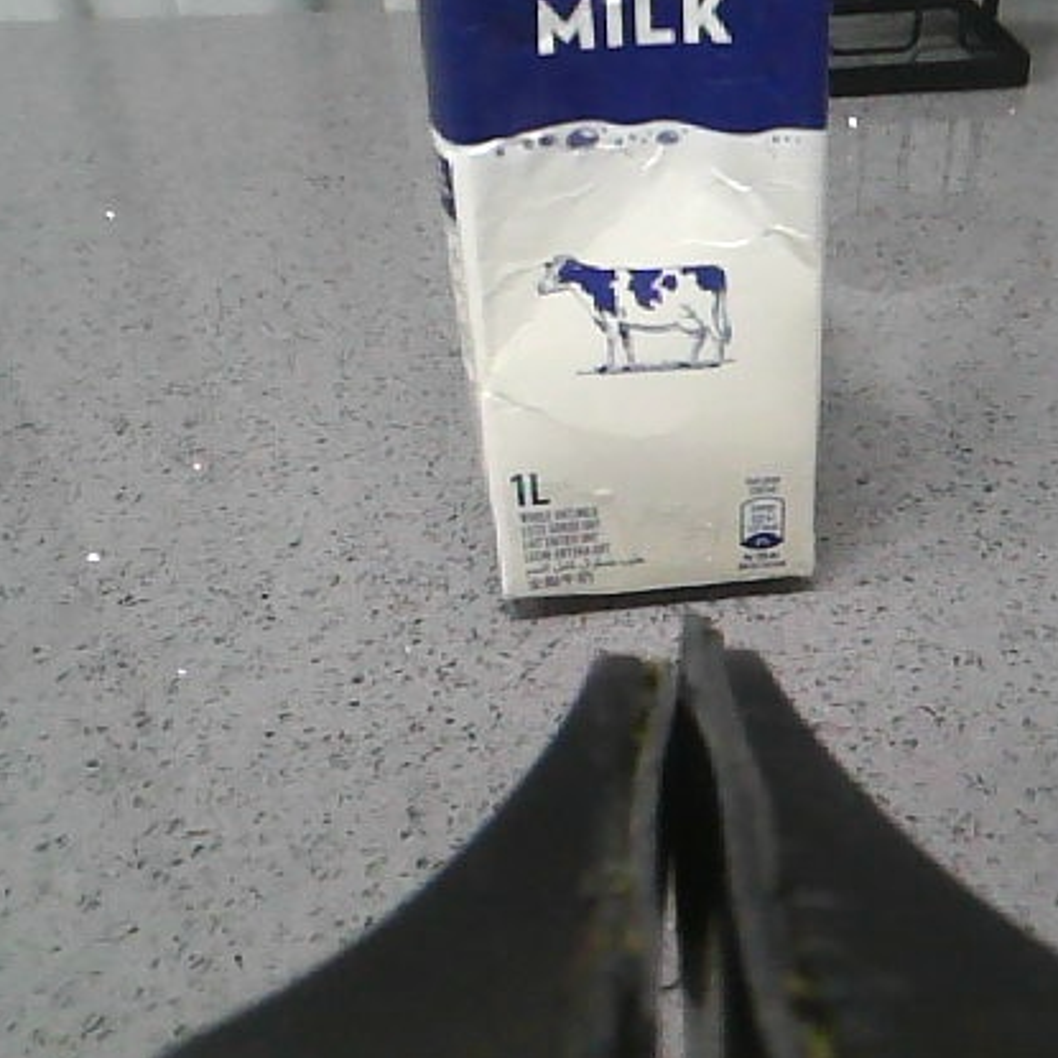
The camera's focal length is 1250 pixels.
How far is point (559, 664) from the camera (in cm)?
28.6
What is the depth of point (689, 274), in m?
0.253
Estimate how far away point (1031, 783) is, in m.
0.256
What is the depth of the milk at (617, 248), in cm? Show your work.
Physical size ≈ 7.4 cm
Edge pixels: (449, 248), (822, 248)
Apparent size = 822 − 449 = 373 px
Distance = focal length × physical size ÷ apparent size = 1250 × 7.4 ÷ 373 = 24.8 cm
